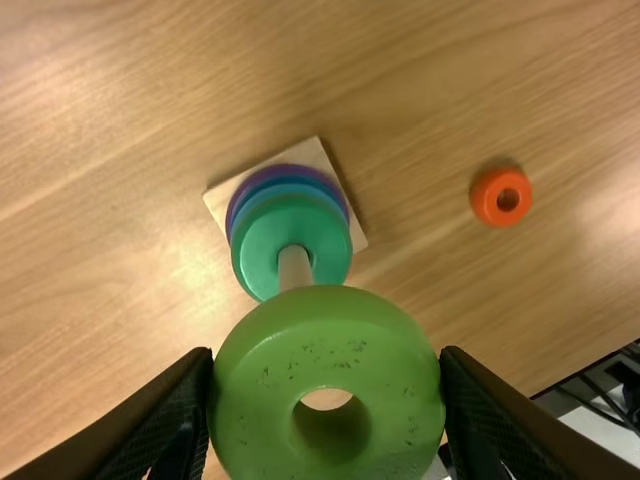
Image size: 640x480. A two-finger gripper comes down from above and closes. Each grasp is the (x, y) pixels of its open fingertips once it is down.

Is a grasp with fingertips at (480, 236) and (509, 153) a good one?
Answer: Yes

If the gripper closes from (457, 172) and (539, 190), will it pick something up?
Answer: Yes

